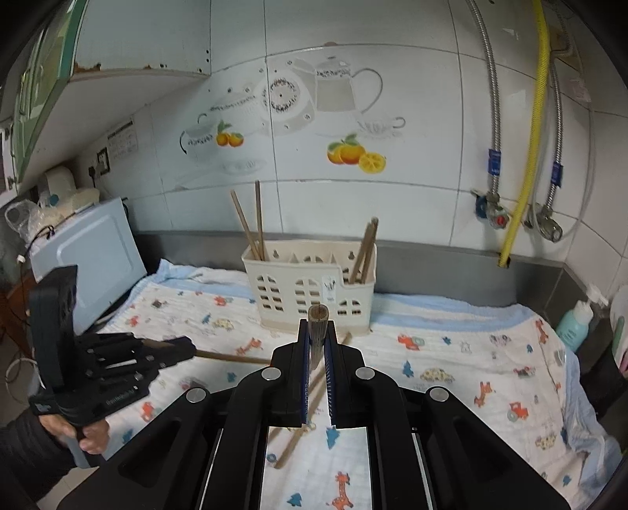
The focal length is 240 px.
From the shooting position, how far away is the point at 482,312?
395 mm

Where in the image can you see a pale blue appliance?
(90, 258)

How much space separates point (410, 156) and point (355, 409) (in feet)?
1.27

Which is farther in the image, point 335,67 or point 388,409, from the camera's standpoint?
point 335,67

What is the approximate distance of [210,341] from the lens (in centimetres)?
39.1

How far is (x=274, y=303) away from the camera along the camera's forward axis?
14.95 inches

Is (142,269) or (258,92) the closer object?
(258,92)

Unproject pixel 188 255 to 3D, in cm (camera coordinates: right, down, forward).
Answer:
(-32.2, -2.8, 56.7)

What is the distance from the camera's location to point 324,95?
1.071 feet

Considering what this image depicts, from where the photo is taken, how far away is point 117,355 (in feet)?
0.54

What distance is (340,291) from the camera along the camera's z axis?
34.2 centimetres

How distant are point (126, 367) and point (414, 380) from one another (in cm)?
35.0

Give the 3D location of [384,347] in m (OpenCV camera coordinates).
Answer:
(0.115, 0.130, 0.363)

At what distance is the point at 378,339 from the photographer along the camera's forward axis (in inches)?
14.94

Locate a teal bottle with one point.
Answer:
(573, 325)

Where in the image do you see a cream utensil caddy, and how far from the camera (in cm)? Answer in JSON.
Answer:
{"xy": [309, 290], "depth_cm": 34.7}

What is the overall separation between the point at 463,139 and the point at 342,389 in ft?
1.35

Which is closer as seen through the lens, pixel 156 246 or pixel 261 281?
pixel 261 281

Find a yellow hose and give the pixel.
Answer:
(533, 148)

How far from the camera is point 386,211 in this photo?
0.41 metres

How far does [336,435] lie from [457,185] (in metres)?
0.42
